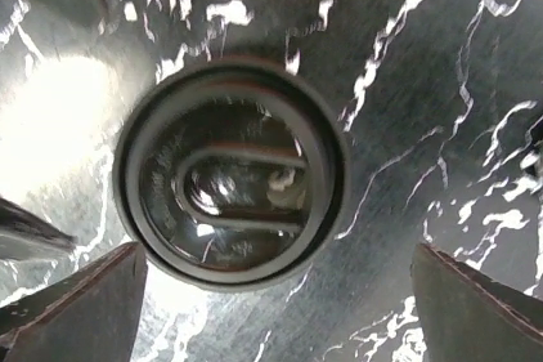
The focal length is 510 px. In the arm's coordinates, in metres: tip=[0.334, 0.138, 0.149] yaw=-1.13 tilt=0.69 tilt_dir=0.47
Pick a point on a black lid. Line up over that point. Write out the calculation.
Black lid: at (230, 159)
Where the gripper would land: (280, 227)
Gap right in the image ≈ -0.017 m
Gap up in the image ≈ 0.023 m
Image right, in the arm's axes = (cos(yaw), sin(yaw)) = (cos(-1.13), sin(-1.13)) = (0.427, -0.904)
Image up, in the arm's axes = (-sin(yaw), cos(yaw)) = (0.904, 0.427)
Move = gap right × image right + gap up × image up = -0.017 × (0.427, -0.904) + 0.023 × (0.904, 0.427) = (0.014, 0.025) m
Goal = tip + move = (0.334, 0.138) + (0.014, 0.025) = (0.348, 0.163) m
Distance to move = √(0.014² + 0.025²) = 0.029 m
Already lined up (within 0.02 m)? 0.029 ≥ 0.02, so no
